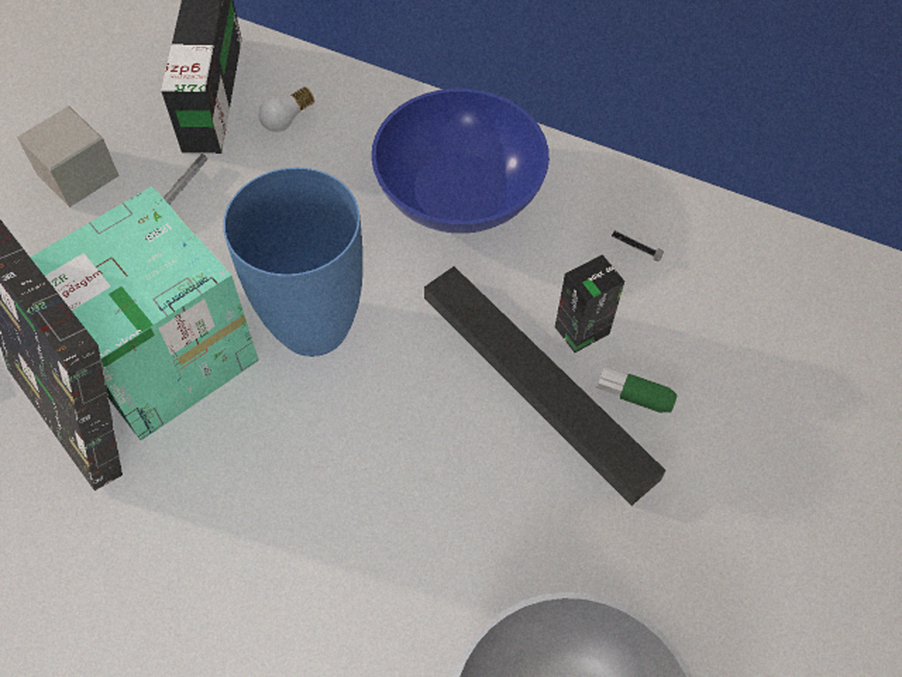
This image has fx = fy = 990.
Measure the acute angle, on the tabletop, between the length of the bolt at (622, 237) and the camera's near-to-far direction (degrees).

59

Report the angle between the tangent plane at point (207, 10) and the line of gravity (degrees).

90

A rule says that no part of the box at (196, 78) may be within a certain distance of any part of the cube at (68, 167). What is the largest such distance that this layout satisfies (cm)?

4.6

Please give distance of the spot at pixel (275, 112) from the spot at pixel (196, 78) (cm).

6.1

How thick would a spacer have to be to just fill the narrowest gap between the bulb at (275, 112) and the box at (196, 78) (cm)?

2.5

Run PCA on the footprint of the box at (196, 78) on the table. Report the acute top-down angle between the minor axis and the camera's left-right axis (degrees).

0

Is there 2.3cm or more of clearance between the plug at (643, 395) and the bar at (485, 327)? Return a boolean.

false

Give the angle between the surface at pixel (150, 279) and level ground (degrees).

0

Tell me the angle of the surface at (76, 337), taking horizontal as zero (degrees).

12

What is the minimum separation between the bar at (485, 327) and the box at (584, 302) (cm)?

2.0

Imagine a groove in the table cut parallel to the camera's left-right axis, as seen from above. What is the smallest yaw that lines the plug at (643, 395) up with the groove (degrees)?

22

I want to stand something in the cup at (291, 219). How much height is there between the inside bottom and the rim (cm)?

10.6

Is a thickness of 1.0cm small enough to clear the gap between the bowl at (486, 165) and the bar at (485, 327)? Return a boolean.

true

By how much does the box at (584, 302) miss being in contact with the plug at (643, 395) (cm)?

2.1

